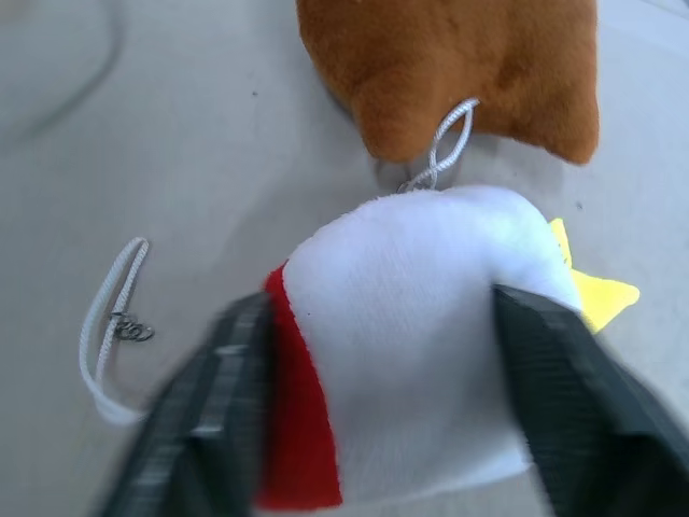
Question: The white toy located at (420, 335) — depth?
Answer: 8.9 cm.

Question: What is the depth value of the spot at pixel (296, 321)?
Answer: 8.8 cm.

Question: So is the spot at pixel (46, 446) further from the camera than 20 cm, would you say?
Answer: No.

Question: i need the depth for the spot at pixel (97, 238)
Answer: 11.1 cm.

